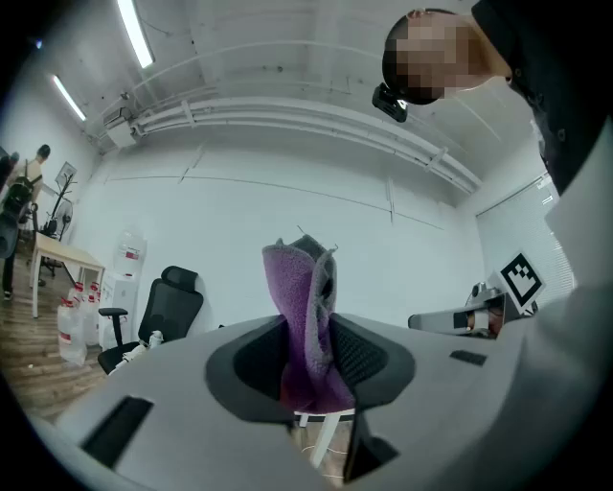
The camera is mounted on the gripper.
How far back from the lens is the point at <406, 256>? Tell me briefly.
Close to 1.3m.
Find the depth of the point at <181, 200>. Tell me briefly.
1.3m from the camera.
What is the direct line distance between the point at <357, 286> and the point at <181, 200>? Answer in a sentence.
That's roughly 2.0m.
